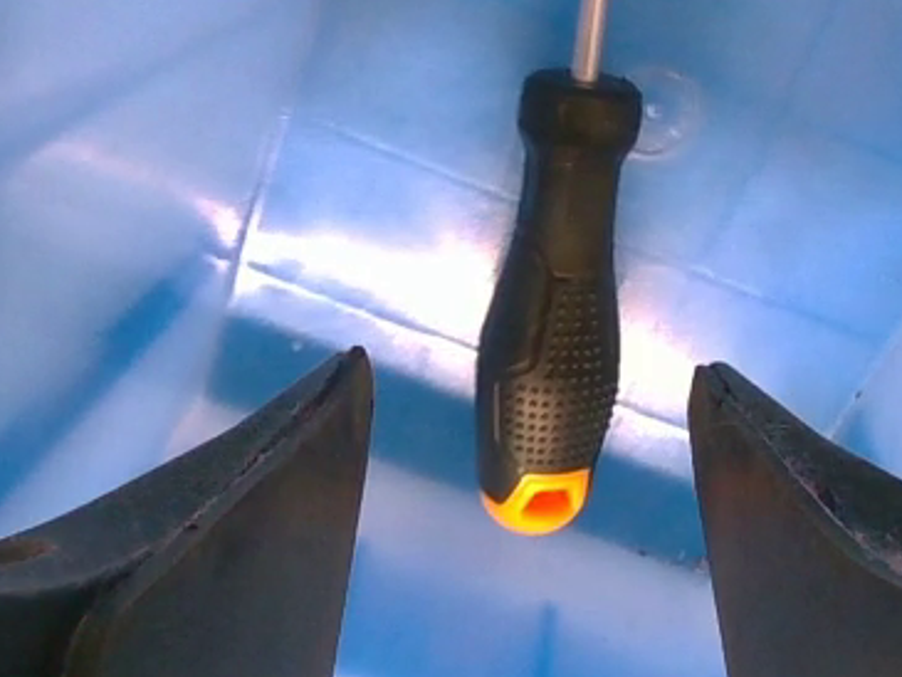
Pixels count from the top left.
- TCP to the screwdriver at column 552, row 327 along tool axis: 0.7 inches
